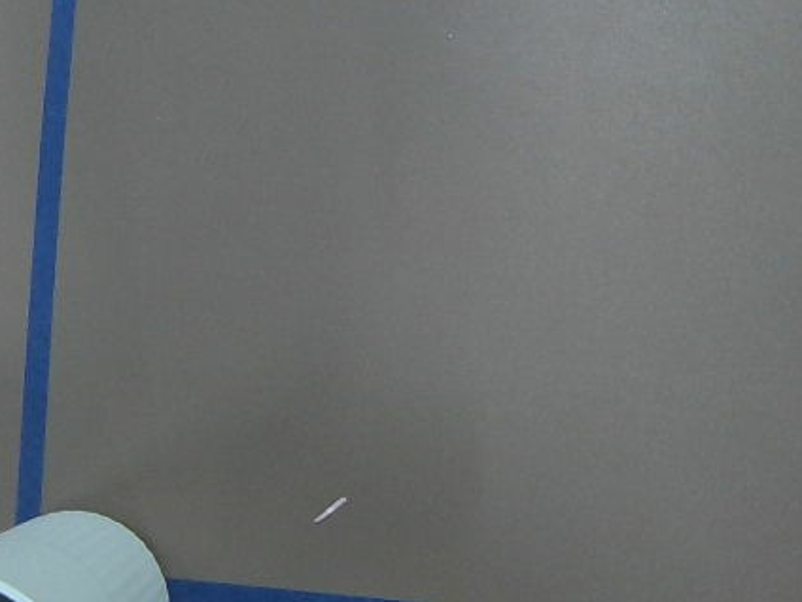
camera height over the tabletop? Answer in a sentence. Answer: It's 0.338 metres up.
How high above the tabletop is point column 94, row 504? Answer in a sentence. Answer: It's 0.000 metres up.
